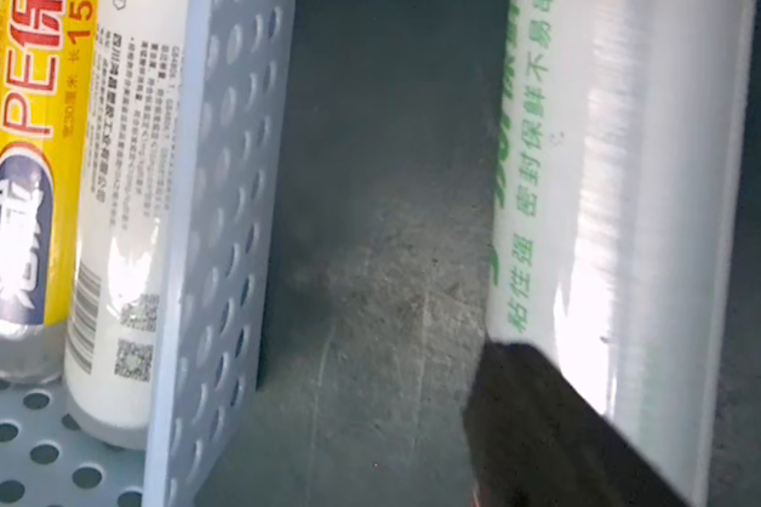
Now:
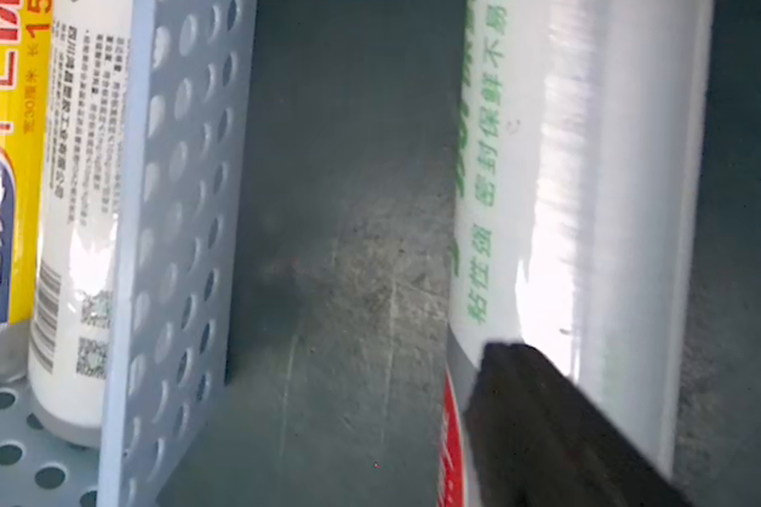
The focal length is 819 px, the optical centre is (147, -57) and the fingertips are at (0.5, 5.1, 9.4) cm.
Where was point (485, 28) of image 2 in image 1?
[528, 42]
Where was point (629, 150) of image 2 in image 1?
[669, 163]
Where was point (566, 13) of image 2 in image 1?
[611, 29]
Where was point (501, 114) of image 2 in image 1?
[544, 126]
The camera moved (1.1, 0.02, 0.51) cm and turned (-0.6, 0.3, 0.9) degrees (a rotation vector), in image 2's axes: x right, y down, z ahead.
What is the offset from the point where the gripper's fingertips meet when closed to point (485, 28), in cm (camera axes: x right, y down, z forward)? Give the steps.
Match in image 1: (528, 42)
Lens distortion: small
Without the rotation = (528, 42) rotated by (0.6, -0.3, -0.9) degrees = (524, 27)
Disparity in x = 524 − 485 = 39 px
Pixels from centre = 524 − 147 = 377 px
Depth = (focal length × move right − pixels from centre × move ahead) / disparity = (819 × 1.1 − 377 × 0.51) / 39 = (900.9 − 192.27) / 39 = 708.63 / 39 = 18.2 cm
Right of the camera = (x − centre x) × depth / focal length = (485 − 147) × 18.2 / 819 = 7.5 cm
Down from the camera = (y − centre y) × depth / focal length = (28 − (-57)) × 18.2 / 819 = 1.9 cm
Offset = (right, down, depth) − fingertips = (7.5, 1.9, 18.2) − (0.5, 5.1, 9.4) = (7.0, -3.2, 8.8) cm
Is that point where the fingertips would close? no
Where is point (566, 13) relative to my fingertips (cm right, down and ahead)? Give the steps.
Match in image 1: (611, 29)
Lens distortion: small
Without the rotation = (611, 29) rotated by (0.6, -0.3, -0.9) degrees = (606, 13)
Disparity in x = 606 − 566 = 40 px
Pixels from centre = 606 − 147 = 459 px
Depth = (focal length × move right − pixels from centre × move ahead) / disparity = (819 × 1.1 − 459 × 0.51) / 40 = (900.9 − 234.09) / 40 = 666.81 / 40 = 16.7 cm
Right of the camera = (x − centre x) × depth / focal length = (566 − 147) × 16.7 / 819 = 8.5 cm
Down from the camera = (y − centre y) × depth / focal length = (13 − (-57)) × 16.7 / 819 = 1.4 cm
Offset = (right, down, depth) − fingertips = (8.5, 1.4, 16.7) − (0.5, 5.1, 9.4) = (8.0, -3.7, 7.3) cm
Is that point where the fingertips would close? no
